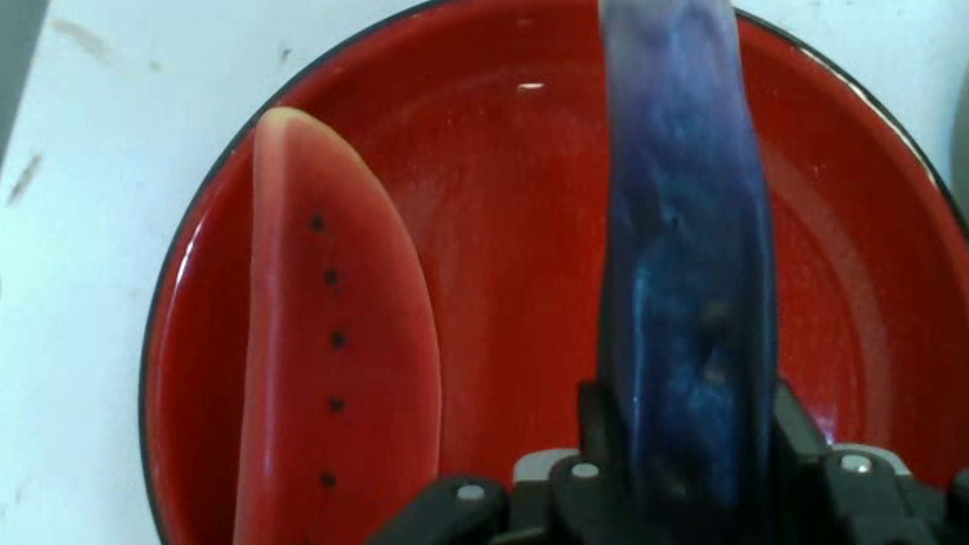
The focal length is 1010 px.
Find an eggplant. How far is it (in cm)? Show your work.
Pixel: (684, 294)
Edge pixels: (609, 228), (772, 223)
Apparent span = sqrt((772 - 609)^2 + (228 - 223)^2) = 163 px
Actual span: about 2.5 cm
Depth = focal length * actual span / apparent span = 1010 * 2.5 / 163 = 15.5 cm
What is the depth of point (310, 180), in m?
0.267
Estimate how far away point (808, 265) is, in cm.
31.6
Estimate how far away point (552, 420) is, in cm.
31.6
